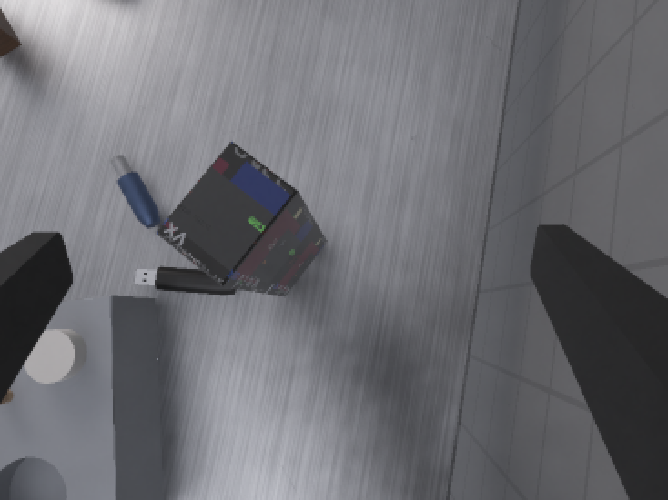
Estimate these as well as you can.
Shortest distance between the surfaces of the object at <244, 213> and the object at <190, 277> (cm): 0.6 centimeters
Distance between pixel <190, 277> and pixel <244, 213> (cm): 13.7 centimeters
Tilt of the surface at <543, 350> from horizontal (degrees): 90°
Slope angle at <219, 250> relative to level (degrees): 0°
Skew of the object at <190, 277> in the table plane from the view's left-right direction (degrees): 5°
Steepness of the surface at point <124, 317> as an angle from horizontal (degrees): 90°
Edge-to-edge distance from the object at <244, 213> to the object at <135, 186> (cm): 5.3 centimeters
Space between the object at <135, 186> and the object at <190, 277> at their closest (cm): 2.2 centimeters
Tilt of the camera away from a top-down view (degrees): 7°
